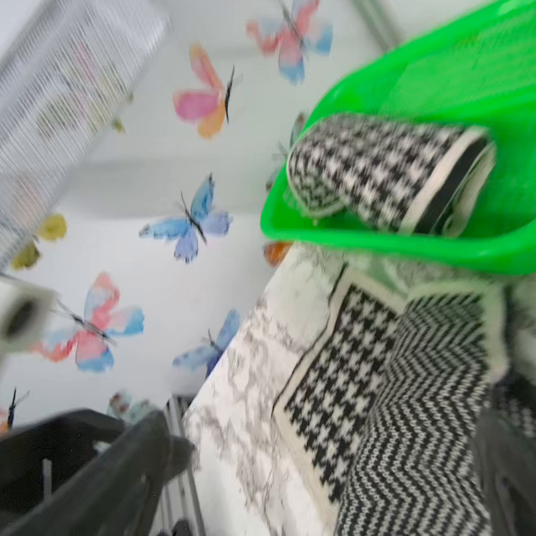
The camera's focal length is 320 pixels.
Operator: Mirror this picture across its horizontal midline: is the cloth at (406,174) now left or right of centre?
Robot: right
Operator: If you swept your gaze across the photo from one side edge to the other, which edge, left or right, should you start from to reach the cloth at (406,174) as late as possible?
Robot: left
